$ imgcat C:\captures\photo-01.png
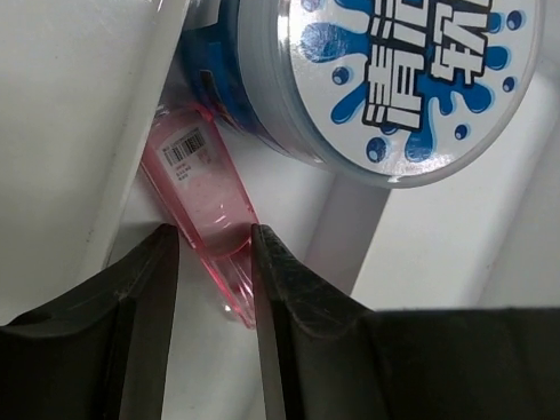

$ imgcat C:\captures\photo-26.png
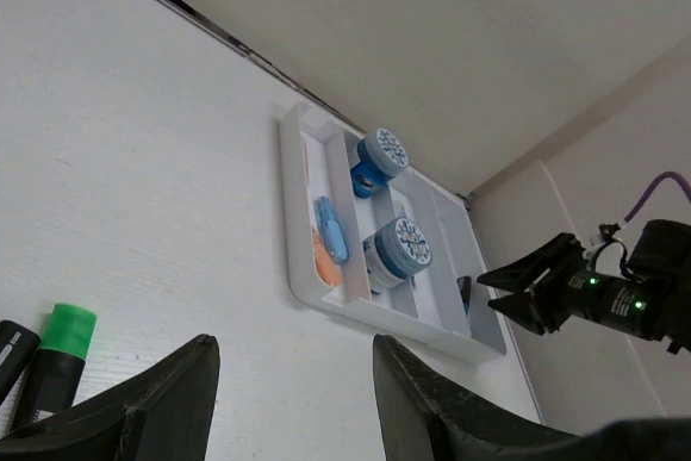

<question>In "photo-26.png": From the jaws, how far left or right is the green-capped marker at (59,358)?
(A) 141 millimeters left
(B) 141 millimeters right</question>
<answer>(A) 141 millimeters left</answer>
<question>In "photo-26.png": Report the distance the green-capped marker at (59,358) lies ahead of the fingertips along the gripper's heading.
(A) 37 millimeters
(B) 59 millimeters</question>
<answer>(B) 59 millimeters</answer>
